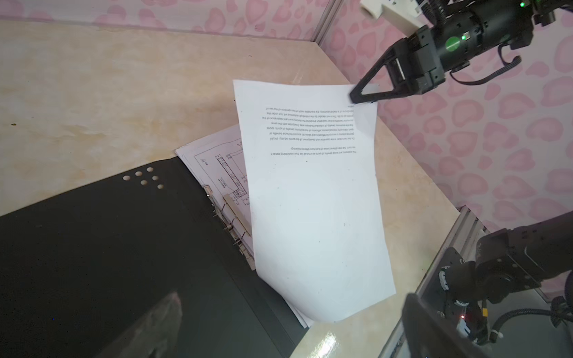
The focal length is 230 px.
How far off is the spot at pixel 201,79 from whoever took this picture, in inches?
~18.7 in

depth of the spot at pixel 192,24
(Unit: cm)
~56.4 cm

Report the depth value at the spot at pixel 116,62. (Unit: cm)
~40.5 cm

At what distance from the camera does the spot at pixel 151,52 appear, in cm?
~45.2 cm

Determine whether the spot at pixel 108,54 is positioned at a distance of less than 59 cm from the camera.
yes

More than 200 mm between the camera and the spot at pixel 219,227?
yes

